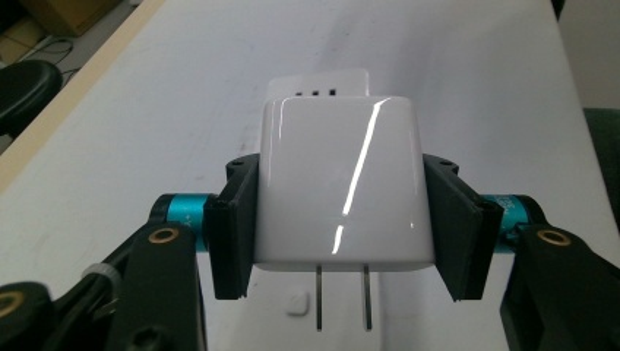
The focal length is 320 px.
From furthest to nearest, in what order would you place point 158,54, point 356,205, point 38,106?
point 38,106 → point 158,54 → point 356,205

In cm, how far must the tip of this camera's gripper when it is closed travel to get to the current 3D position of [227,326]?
10.6

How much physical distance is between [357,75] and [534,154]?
14.2 cm

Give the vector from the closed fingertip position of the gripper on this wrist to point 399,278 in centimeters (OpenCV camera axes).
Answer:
(4.5, 5.5, 8.0)

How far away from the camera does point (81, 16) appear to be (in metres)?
2.213

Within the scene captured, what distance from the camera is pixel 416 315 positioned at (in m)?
0.180

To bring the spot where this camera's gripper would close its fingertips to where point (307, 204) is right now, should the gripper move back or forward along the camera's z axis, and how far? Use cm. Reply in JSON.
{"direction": "back", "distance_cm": 3.2}

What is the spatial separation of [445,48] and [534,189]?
16.1 cm

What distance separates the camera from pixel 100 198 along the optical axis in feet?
0.928

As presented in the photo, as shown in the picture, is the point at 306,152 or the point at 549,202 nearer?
the point at 306,152

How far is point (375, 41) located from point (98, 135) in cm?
30.7

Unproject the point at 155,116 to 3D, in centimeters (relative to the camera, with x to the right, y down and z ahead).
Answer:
(-16.3, -6.2, 33.3)

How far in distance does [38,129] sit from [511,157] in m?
0.508

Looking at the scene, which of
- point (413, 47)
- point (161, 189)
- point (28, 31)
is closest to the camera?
point (161, 189)

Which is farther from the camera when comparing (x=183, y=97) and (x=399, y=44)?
(x=183, y=97)

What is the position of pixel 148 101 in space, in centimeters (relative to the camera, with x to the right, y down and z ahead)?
(-17.9, -8.2, 35.0)

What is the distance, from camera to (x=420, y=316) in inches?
7.07

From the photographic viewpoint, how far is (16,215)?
0.958ft

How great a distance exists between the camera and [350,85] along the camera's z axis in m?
0.255

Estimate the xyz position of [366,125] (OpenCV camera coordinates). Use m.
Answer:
(0.016, -0.014, 0.090)

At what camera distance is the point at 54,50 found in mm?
2184

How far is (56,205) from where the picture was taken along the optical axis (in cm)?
28.9

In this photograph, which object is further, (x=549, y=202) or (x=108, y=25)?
(x=108, y=25)

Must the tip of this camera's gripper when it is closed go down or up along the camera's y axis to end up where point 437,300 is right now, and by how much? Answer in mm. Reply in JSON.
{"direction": "down", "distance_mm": 65}

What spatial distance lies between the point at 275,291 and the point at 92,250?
173mm

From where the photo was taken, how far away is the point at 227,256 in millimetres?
71

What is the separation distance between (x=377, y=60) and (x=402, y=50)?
2.7 centimetres
